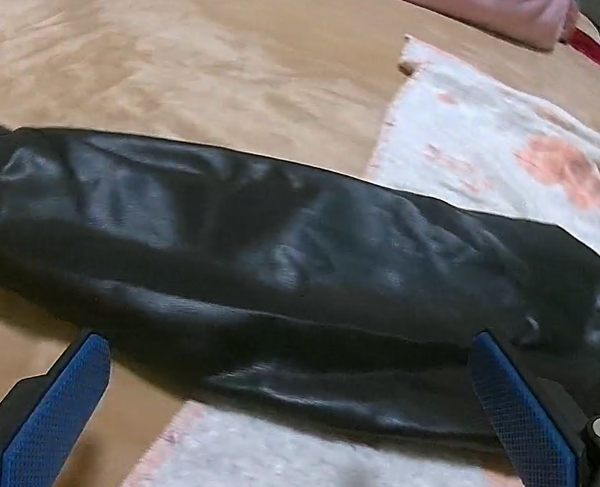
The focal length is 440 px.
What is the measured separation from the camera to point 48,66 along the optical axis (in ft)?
1.002

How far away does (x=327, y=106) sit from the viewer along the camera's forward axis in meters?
0.375

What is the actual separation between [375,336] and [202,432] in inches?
3.43

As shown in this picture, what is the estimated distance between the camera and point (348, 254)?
229 mm

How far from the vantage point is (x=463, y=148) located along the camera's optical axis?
0.391 metres

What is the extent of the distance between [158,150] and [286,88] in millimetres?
174

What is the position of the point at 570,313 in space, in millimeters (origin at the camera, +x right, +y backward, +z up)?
(174, -244, -48)

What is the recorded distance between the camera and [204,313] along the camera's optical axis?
172 millimetres

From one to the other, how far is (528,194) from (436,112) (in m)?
0.127

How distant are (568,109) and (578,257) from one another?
0.533 metres

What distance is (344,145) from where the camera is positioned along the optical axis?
1.108 ft

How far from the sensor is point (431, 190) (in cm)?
32.5

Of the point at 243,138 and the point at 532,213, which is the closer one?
the point at 243,138

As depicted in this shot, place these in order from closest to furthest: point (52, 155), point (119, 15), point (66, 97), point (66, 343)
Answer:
point (66, 343), point (52, 155), point (66, 97), point (119, 15)

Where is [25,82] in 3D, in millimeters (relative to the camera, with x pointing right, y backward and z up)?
(-217, -282, 124)

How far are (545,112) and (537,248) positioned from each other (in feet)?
1.148

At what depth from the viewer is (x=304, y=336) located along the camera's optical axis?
0.183 m

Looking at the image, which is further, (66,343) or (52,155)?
(52,155)

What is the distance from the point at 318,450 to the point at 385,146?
25.2 centimetres

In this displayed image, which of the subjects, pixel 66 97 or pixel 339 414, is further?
pixel 66 97

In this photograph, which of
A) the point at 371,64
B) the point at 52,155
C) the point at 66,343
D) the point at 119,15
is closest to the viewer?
the point at 66,343

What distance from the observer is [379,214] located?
0.839 ft

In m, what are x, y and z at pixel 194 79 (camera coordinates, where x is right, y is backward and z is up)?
(-0.089, -0.345, 0.137)
